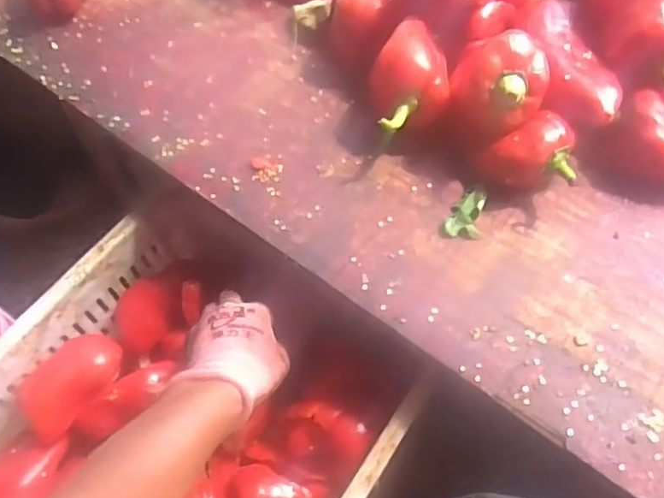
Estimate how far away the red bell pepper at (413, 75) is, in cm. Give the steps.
Edge pixels: (408, 18), (408, 129)
True size ≈ 10.1 cm
Size in the image = 129 - 18 = 111 px
Focal length ≈ 580 px
Distance from the camera = focal length * true size / size in the image = 580 * 10.1 / 111 = 52.8 cm
